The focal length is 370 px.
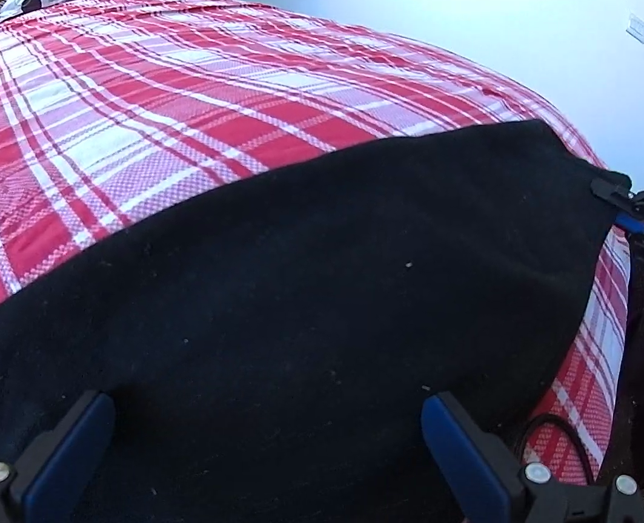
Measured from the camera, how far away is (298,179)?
14.2 cm

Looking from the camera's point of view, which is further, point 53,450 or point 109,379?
point 109,379

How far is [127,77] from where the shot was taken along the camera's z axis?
0.290 m

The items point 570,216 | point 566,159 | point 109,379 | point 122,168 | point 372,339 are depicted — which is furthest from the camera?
point 566,159

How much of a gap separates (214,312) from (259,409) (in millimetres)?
33

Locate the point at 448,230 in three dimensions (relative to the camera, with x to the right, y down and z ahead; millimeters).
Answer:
(55, -14, 154)

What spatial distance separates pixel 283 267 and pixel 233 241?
0.76 inches

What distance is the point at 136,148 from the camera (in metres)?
0.185

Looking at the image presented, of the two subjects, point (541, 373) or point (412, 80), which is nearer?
point (541, 373)

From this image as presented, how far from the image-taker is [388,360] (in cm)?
11.5

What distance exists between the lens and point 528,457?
12.1cm

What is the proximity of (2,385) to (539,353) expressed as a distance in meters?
0.203

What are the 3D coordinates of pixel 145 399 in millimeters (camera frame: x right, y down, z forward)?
(-49, 39, 91)

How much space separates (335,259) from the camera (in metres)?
0.131

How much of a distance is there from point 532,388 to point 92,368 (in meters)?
0.160

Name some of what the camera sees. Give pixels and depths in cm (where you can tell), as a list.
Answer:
- cable (574, 438)
- black pants (277, 311): 11.6 cm
- red plaid bed (95, 86): 27.0 cm

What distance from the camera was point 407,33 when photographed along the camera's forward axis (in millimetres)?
1398

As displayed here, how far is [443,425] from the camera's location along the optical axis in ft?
0.306
